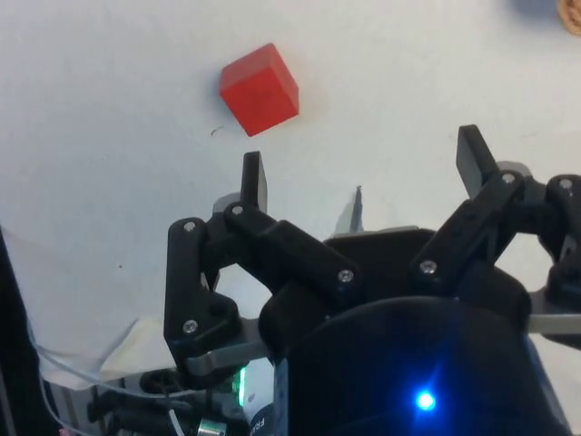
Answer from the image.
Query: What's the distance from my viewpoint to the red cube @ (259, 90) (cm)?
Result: 44.8 cm
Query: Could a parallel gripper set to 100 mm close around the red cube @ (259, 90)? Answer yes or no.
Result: yes
